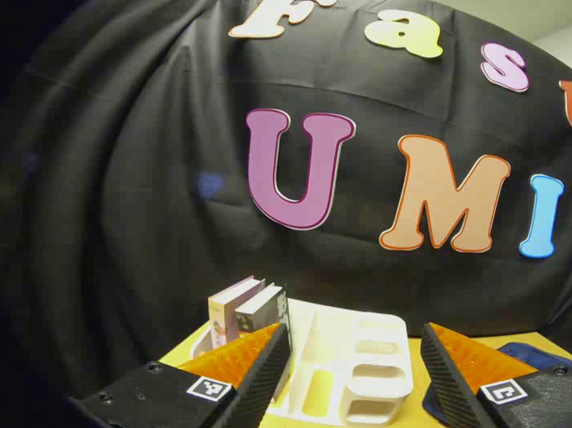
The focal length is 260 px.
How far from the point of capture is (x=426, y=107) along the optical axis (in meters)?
0.496

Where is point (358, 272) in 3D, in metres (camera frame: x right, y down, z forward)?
(0.166, 0.160, 0.583)

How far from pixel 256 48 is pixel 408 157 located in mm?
508

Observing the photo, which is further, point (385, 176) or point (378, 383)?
point (385, 176)

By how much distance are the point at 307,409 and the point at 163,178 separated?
644 millimetres

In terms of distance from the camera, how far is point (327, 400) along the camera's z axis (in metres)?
0.373

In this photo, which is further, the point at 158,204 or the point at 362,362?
the point at 158,204

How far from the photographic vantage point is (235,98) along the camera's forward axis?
1.898 feet

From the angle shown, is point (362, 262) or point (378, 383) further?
point (362, 262)

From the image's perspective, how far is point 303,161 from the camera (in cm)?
56.2

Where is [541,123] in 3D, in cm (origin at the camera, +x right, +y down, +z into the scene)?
(67.7, -30.6, 40.9)

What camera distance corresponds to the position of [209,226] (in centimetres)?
62.7

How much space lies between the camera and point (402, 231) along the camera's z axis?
0.541 metres

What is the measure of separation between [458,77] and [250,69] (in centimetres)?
53.3

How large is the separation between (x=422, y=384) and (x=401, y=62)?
85.3 cm

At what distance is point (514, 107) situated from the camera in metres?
0.431

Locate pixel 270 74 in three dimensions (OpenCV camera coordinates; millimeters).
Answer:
(-63, -384, 556)

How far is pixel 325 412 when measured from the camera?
34.1 centimetres

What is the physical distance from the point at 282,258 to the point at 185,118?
1.547 ft

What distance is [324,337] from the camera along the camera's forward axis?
46.8 cm

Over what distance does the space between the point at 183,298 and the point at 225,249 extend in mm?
204
